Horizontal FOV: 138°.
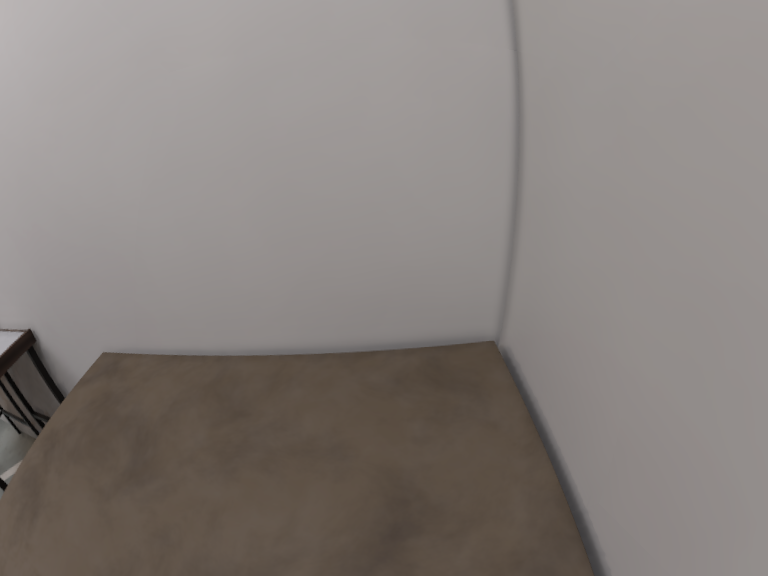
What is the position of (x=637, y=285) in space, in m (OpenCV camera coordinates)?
(0.208, -0.002, 0.204)

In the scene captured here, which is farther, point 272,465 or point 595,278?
point 272,465

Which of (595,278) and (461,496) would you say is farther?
(461,496)

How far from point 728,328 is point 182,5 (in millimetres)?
690

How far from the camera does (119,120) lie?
0.338 meters

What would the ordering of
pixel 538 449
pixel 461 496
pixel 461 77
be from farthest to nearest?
pixel 461 77 → pixel 538 449 → pixel 461 496

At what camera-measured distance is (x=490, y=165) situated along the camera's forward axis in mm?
412

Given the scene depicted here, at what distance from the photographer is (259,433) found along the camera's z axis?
0.377 metres

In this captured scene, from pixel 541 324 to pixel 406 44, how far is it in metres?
0.414

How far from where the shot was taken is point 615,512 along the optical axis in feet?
0.636

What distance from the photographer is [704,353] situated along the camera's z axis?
130 mm

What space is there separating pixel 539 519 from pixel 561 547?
4.3 cm

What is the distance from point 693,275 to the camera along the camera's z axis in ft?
0.465

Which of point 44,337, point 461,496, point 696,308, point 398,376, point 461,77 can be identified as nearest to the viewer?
point 696,308

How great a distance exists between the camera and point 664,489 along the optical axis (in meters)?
0.143

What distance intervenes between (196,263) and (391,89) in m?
0.402

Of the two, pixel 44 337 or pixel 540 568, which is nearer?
pixel 540 568

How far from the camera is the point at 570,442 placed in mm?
301

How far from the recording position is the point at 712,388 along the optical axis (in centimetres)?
11.9

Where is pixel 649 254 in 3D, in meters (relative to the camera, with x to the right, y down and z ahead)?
(0.207, -0.026, 0.186)

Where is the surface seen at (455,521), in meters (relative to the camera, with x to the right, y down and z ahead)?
(0.074, 0.242, 0.262)

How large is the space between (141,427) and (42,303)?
0.557 meters

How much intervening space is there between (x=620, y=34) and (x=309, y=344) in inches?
23.59
